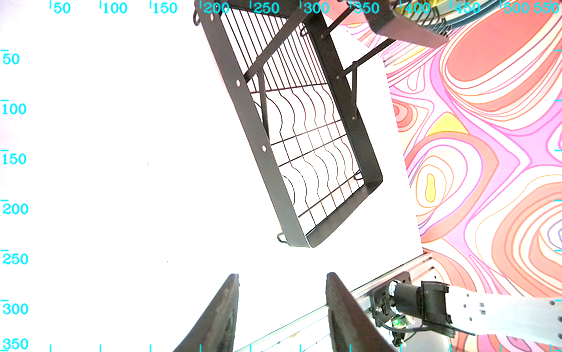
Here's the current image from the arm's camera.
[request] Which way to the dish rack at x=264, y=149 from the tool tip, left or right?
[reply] Left
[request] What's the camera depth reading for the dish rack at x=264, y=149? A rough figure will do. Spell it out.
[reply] Twenty-eight centimetres
